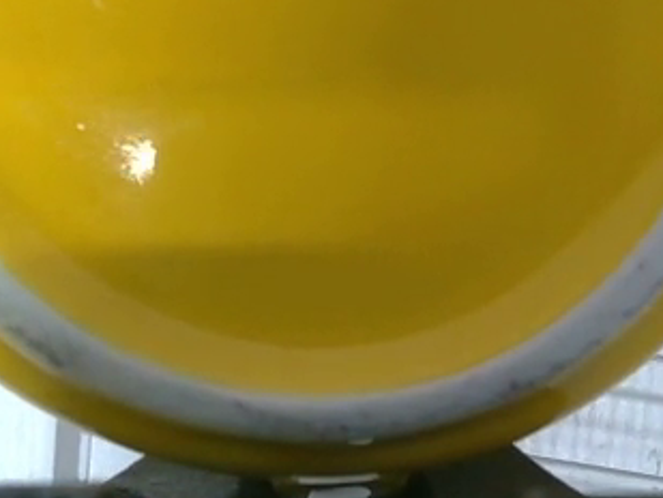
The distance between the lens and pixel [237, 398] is 7.9cm.
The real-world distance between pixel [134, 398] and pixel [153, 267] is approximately 1.3cm.
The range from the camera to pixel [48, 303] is 8.0cm.
